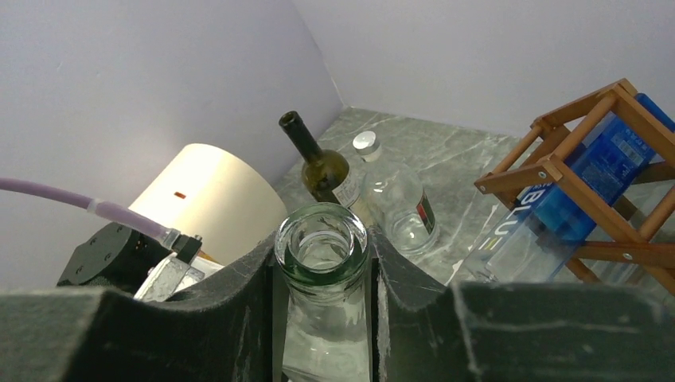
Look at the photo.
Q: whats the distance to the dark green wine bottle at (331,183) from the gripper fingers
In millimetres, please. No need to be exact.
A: 353 millimetres
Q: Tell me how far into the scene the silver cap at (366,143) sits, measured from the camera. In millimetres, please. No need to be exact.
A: 446 millimetres
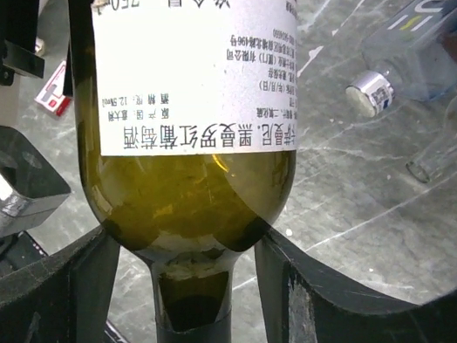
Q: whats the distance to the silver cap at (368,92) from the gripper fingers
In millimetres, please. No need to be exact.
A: 227 millimetres
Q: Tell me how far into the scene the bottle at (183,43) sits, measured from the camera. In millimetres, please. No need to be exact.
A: 95 millimetres
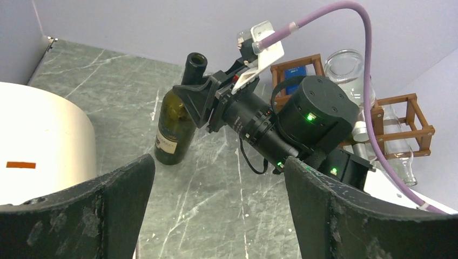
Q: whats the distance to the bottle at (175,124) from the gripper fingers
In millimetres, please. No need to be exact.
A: 273 millimetres
